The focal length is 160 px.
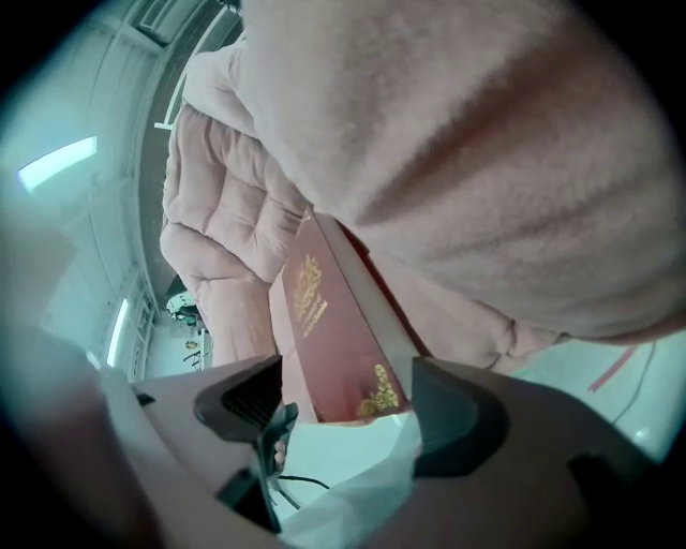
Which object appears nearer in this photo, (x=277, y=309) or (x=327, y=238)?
(x=327, y=238)

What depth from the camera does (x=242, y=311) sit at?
0.36m

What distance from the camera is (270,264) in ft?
1.36

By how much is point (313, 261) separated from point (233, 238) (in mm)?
360

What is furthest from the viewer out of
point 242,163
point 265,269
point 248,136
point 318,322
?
point 265,269

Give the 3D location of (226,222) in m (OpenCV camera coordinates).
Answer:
(-0.334, -0.151, 0.388)

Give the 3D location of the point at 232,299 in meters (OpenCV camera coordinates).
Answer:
(-0.292, 0.062, 0.369)

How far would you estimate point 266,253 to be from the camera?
405 mm

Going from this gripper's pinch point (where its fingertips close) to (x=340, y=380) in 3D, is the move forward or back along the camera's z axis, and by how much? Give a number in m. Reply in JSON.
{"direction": "forward", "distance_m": 0.030}

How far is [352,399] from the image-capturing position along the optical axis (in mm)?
121

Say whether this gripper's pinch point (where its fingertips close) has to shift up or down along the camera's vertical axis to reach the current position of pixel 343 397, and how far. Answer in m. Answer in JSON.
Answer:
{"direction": "down", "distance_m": 0.060}

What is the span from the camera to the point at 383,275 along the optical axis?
0.15 m

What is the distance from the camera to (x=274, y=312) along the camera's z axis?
374 mm

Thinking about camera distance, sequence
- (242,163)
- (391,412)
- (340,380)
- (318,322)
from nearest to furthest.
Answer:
(391,412), (340,380), (318,322), (242,163)

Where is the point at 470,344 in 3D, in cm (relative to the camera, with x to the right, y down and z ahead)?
(8.5, 4.7, 9.0)

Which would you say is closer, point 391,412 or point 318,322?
point 391,412

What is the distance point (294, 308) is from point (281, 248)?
0.669 feet

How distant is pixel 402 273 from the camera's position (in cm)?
13.6

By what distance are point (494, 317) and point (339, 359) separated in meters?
0.13

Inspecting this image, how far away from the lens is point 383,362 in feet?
0.33

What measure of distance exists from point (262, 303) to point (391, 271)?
37.1cm

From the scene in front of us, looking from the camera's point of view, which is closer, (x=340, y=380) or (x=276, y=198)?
(x=340, y=380)

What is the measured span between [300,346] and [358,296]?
0.467 feet

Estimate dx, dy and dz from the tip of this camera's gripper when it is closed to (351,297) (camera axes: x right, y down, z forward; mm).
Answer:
(12, -35, 28)

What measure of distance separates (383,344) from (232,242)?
1.612 ft

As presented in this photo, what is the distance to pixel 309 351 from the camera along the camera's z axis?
0.20 m

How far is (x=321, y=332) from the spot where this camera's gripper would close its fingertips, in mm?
71
